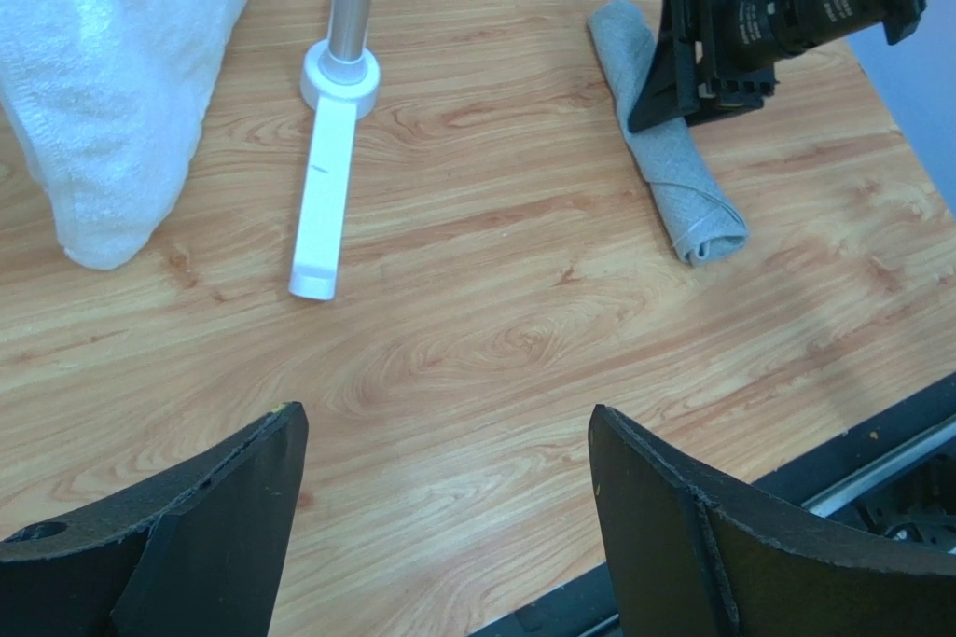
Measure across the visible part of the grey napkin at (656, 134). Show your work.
Real size ≈ 5.1 cm
Endpoints: (629, 148), (684, 121)
Size in the image = √((684 − 629)² + (148 − 121)²) = 61 px
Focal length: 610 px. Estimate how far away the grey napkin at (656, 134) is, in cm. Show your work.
Distance from the camera = focal length × real size / size in the image = 610 × 5.1 / 61 = 51.0 cm
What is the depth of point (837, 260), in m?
0.584
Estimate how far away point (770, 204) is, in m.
0.580
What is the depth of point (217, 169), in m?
0.424
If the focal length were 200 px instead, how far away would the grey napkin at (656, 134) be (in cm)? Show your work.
Distance from the camera = focal length × real size / size in the image = 200 × 5.1 / 61 = 16.7 cm
